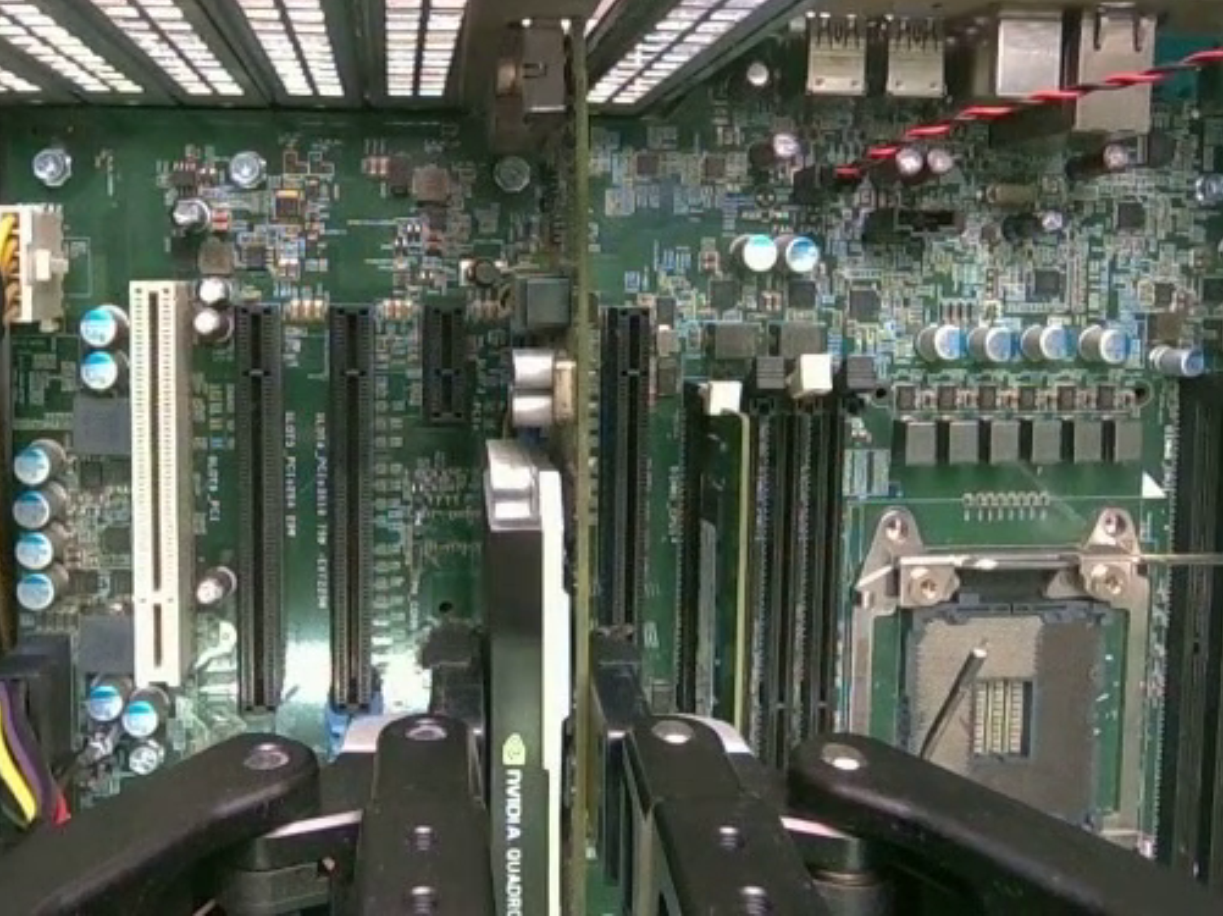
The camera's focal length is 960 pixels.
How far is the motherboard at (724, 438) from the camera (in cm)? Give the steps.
Actual size: about 28.7 cm
Endpoints: (14, 404), (1213, 462)
Size in the image = sqrt((1213 - 14)^2 + (462 - 404)^2) = 1200 px
Distance from the camera = focal length * actual size / size in the image = 960 * 28.7 / 1200 = 23.0 cm
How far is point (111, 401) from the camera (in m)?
0.209
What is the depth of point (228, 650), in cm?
21.9
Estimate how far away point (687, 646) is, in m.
0.225
